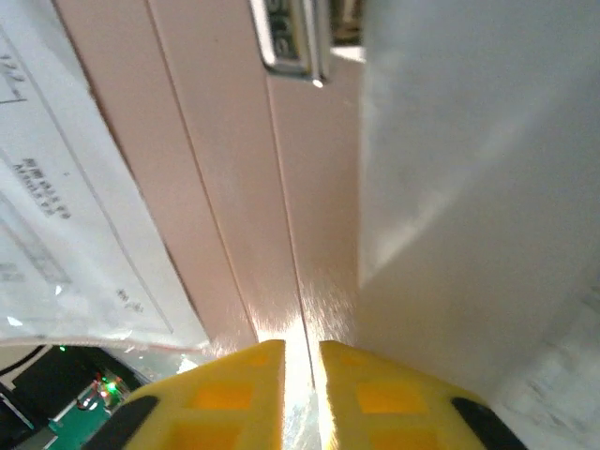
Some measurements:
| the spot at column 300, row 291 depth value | 8.9cm. |
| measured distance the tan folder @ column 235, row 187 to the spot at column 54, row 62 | 4.7cm. |
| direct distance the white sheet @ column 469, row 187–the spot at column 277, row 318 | 6.9cm. |
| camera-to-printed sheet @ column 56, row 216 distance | 11.0cm. |
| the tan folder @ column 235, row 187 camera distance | 7.8cm. |
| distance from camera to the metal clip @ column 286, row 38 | 5.1cm. |
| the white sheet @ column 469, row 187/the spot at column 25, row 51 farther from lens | The spot at column 25, row 51. |
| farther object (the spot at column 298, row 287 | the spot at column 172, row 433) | The spot at column 298, row 287. |
